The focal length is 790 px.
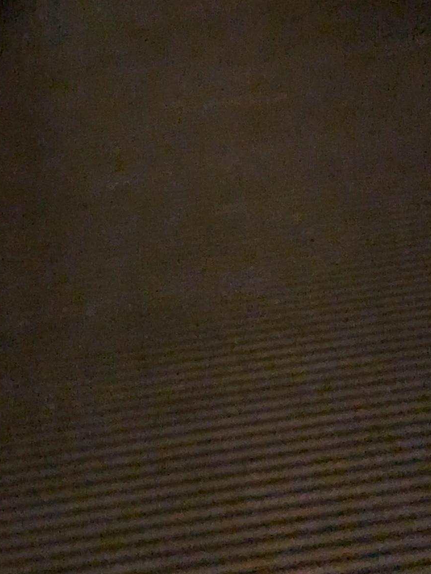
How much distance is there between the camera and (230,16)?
12.3ft

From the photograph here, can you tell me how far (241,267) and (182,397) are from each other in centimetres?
49

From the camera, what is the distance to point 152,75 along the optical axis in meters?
3.32

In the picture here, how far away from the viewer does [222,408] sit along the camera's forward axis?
5.96 ft

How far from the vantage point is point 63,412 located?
1864 mm

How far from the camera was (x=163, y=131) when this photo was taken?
290 centimetres

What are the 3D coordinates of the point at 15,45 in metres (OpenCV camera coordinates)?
(-0.97, -1.17, 3.82)

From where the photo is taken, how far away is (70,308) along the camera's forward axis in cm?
216

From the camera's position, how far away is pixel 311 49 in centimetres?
333

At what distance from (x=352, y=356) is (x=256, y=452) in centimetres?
36

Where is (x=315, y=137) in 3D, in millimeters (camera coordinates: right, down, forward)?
(346, -514, 2728)

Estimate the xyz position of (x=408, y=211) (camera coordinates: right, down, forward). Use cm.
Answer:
(57, -22, 232)

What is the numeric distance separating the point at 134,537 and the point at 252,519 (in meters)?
0.24

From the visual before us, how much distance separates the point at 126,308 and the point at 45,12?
2610 mm

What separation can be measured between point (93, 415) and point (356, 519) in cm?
65

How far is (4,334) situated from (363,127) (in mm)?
1426

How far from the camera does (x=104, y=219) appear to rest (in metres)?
2.48

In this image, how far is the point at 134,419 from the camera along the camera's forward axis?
1.82m
